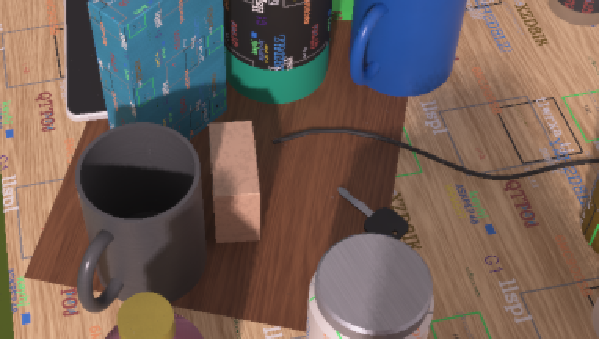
Q1. Compare the depth of the surface at (392, 283) and the surface at (99, 102). Which is farther?
A1. the surface at (99, 102)

Q2. At what distance from the camera does the key at (378, 218) appear in centimeters?
A2. about 75.7 cm

Q3. What distance separates the surface at (413, 65) from the camera in centimeters?
A3. about 80.2 cm

Q4. From this vantage point, how far off is the surface at (195, 273) in centimeters?
A4. about 71.0 cm

